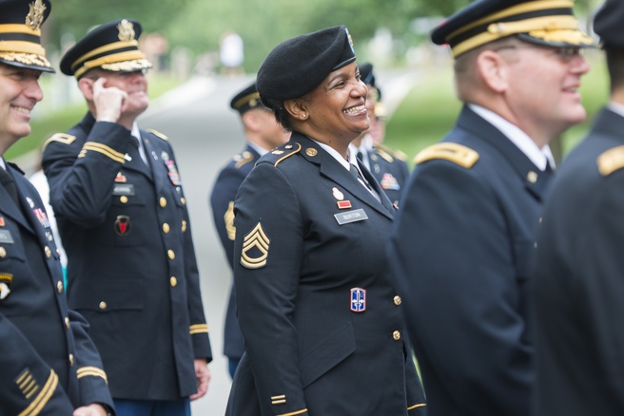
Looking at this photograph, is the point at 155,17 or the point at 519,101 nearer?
the point at 519,101

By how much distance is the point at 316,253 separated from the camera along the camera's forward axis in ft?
15.0

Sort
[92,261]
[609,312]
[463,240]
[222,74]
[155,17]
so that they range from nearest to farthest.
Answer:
1. [609,312]
2. [463,240]
3. [92,261]
4. [155,17]
5. [222,74]

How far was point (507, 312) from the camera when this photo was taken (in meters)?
3.33

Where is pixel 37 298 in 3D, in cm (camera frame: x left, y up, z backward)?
(94, -31, -429)

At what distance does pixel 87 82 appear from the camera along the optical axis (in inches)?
244

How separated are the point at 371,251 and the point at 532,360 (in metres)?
1.32

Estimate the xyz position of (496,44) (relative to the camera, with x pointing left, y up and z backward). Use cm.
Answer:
(-53, 48, -367)

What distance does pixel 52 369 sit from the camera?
4.26 metres

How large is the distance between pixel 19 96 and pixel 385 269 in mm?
1450

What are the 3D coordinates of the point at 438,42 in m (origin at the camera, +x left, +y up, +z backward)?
(-0.41, 0.53, -4.04)

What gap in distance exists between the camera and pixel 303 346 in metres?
4.55

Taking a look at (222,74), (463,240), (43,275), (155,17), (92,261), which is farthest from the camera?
(222,74)

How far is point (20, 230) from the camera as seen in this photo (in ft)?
14.3

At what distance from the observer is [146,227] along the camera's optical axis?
5.89 meters

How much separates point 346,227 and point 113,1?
33.6m

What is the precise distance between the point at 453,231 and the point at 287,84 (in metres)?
1.50

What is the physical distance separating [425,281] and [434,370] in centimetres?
26

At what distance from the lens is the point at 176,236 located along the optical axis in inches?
237

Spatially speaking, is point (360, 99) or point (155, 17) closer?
point (360, 99)

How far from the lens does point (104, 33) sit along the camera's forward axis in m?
6.13

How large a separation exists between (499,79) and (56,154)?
9.87ft

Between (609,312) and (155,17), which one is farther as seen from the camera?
(155,17)
